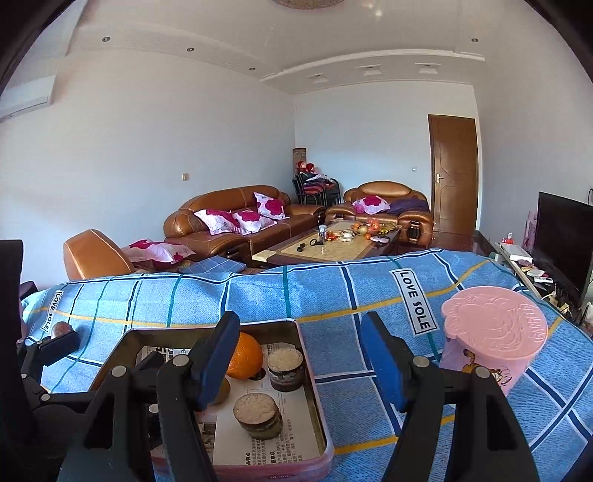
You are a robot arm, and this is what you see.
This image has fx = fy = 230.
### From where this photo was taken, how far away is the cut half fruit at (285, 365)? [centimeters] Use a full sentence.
The distance between the lens and the cut half fruit at (285, 365) is 18.3 centimeters.

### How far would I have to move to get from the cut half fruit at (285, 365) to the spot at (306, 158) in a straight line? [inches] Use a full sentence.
The actual distance between the cut half fruit at (285, 365) and the spot at (306, 158) is close to 179.1 inches.

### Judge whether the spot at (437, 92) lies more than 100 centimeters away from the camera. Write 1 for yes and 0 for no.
1

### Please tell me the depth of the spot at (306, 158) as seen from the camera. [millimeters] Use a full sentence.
In this image, the depth of the spot at (306, 158) is roughly 4258 millimeters.

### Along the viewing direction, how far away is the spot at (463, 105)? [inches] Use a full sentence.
The range from the camera to the spot at (463, 105) is 100.0 inches.

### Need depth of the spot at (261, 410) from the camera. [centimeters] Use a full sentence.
The spot at (261, 410) is at a depth of 13.7 centimeters.

